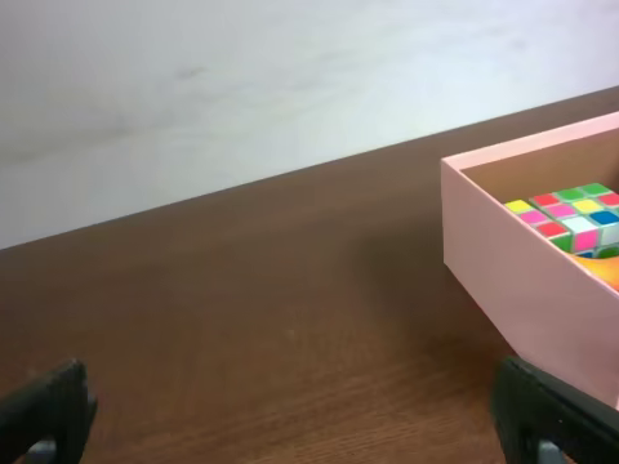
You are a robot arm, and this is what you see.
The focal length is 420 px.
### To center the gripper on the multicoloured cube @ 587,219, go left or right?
Confirmed: right.

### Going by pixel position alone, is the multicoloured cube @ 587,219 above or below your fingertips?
In the image, the multicoloured cube @ 587,219 is above the fingertips.

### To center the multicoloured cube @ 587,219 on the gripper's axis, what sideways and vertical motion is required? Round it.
Move the gripper 21 cm right and 5 cm down.

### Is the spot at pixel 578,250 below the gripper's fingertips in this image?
No.

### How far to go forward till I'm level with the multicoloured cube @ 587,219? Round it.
20 cm from the fingertips.

